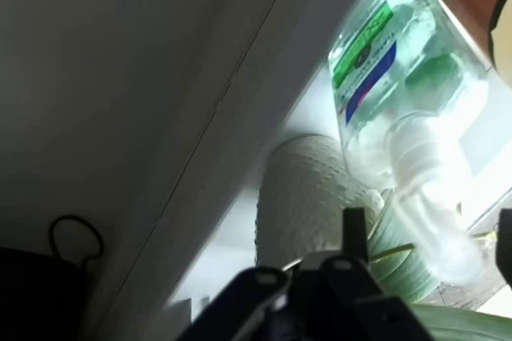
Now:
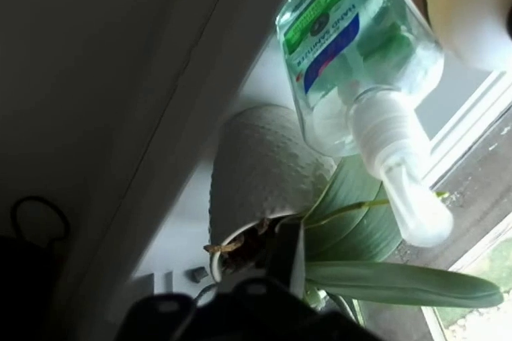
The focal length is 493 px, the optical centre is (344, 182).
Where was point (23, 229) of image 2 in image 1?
[58, 247]
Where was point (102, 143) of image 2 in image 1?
[139, 165]
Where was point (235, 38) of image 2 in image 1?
[280, 68]
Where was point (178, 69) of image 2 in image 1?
[218, 94]
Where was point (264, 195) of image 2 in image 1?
[313, 228]
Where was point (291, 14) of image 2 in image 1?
[341, 49]
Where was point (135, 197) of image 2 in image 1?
[171, 219]
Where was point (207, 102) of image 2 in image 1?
[250, 130]
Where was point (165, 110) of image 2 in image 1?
[203, 134]
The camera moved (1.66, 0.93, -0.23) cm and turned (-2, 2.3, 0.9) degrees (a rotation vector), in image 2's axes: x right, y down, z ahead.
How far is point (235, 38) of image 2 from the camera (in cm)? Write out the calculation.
In image 1: (280, 68)
Lens distortion: small
Without the rotation = (280, 68) rotated by (2, -2.3, -0.9) degrees = (257, 50)
Parallax in x = 257 - 235 = 22 px
Pixels from centre = 257 - 344 = -87 px
Depth = (focal length × move right - pixels from centre × move ahead) / parallax = (493 × 1.66 - (-87) × (-0.23)) / 22 = (818.38 - 20.01) / 22 = 798.37 / 22 = 36.3 cm
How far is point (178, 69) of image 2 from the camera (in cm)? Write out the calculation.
In image 1: (218, 94)
Lens distortion: small
Without the rotation = (218, 94) rotated by (2, -2.3, -0.9) degrees = (194, 77)
Parallax in x = 194 - 178 = 16 px
Pixels from centre = 194 - 344 = -150 px
Depth = (focal length × move right - pixels from centre × move ahead) / parallax = (493 × 1.66 - (-150) × (-0.23)) / 16 = (818.38 - 34.5) / 16 = 783.88 / 16 = 49.0 cm
